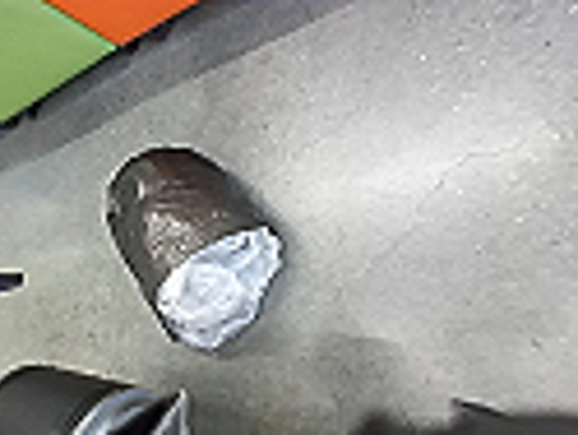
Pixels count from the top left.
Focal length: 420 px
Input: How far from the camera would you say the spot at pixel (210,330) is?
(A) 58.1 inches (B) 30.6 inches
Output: (B) 30.6 inches
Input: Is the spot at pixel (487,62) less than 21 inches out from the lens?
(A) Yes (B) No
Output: (B) No
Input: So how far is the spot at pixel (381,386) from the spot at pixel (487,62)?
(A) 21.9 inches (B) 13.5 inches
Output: (A) 21.9 inches
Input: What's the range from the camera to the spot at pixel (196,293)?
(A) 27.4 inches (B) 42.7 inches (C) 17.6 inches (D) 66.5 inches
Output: (A) 27.4 inches
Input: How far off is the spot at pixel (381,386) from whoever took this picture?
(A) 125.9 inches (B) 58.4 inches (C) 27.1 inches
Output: (C) 27.1 inches
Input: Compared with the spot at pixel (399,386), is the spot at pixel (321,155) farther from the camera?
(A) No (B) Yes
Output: (B) Yes
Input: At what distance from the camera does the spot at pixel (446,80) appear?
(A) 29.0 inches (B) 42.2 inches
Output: (A) 29.0 inches
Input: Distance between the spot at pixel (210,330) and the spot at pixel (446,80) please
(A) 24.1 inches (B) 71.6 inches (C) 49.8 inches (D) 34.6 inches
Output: (A) 24.1 inches
